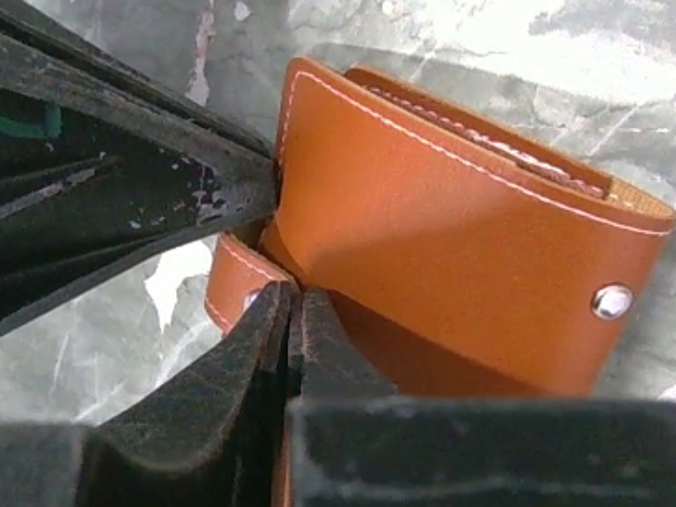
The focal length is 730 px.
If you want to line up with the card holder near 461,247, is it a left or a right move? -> right
